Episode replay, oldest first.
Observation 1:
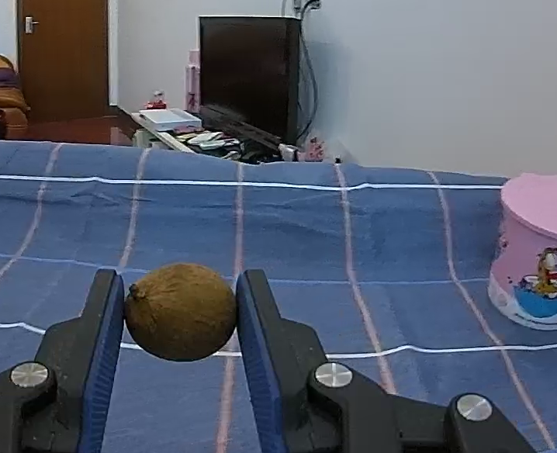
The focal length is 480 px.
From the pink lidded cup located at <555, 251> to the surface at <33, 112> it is 170.3 inches.
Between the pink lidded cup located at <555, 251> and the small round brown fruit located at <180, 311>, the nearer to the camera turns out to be the small round brown fruit.
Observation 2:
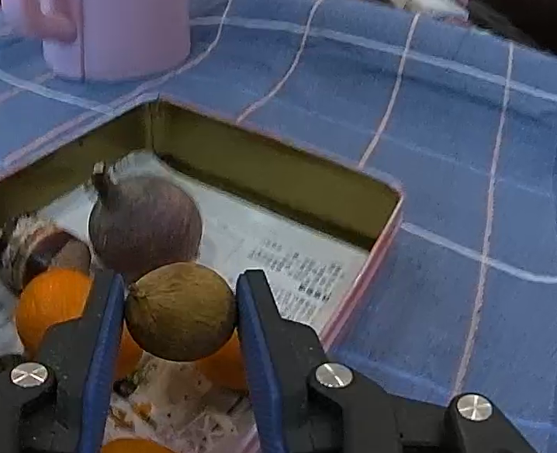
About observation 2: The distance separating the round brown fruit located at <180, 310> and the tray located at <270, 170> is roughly 5.5 inches.
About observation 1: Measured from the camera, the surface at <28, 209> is 14.8 inches away.
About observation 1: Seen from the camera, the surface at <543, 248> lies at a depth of 11.2 inches.
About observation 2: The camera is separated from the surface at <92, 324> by 3.7 inches.
